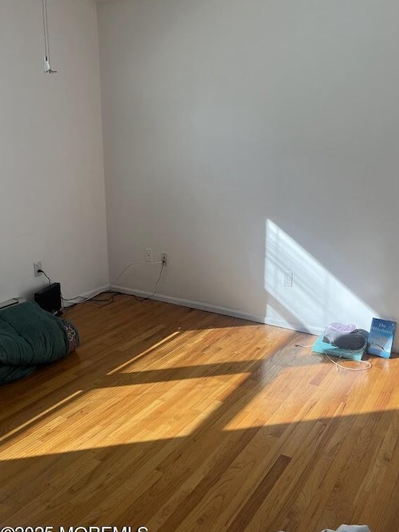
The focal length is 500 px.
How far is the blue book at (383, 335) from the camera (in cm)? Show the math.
Edge pixels: (384, 319), (377, 356)
Real span ~ 26.1 cm
Span in the image = sqrt((384 - 377)**2 + (356 - 319)**2) = 38 px
Depth = focal length * real span / span in the image = 500 * 26.1 / 38 = 343.4 cm
